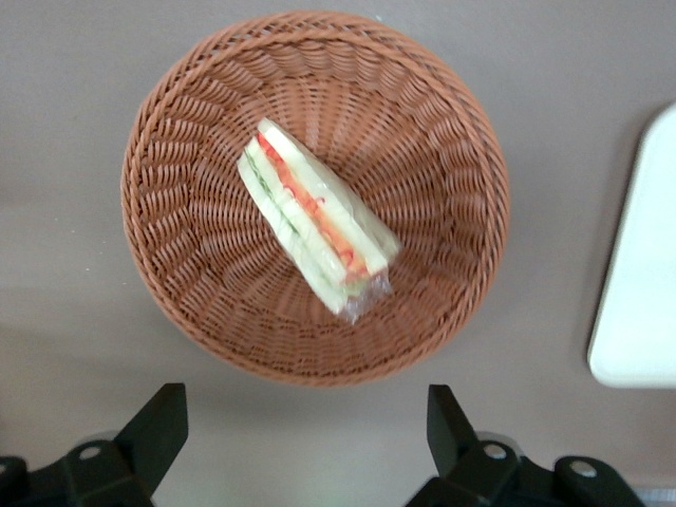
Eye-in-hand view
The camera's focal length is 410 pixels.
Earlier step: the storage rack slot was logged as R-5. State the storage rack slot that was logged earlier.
The storage rack slot was logged as R-5.

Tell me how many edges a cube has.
A cube has twelve edges.

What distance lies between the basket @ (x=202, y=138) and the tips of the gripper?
0.242m

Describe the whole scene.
A round brown woven basket sits on a plain grey surface and holds a sandwich in clear wrapping. Part of a white object with rounded corners is visible at the right edge. Two black gripper fingers reach in from the bottom of the view.

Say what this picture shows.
A wrapped sandwich lies in a round woven basket on a grey surface, with two black gripper fingers at the bottom edge and part of a white object on the right.

